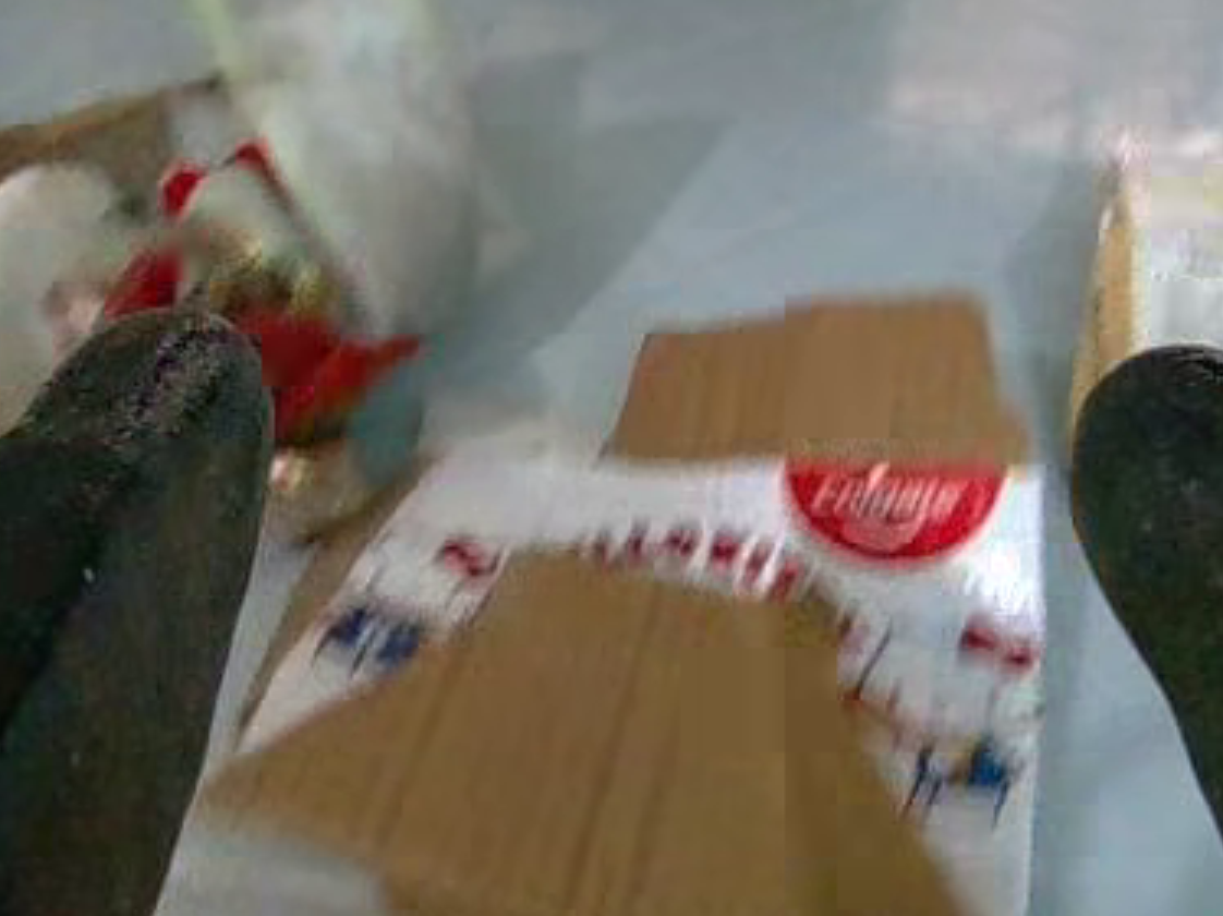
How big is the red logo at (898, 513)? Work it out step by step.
True span ≈ 3.0 cm
Endpoints: (797, 509), (987, 517)
Span in pixels = √((987 - 797)² + (517 - 509)²) = 190 px
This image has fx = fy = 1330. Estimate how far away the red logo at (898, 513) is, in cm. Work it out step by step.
Depth = focal length · true span / span in pixels = 1330 · 3.0 / 190 = 21.0 cm
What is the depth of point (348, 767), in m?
0.186
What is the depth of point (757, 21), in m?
0.499
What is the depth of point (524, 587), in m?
0.216
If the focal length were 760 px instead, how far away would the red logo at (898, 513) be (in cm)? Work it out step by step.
Depth = focal length · true span / span in pixels = 760 · 3.0 / 190 = 12.0 cm
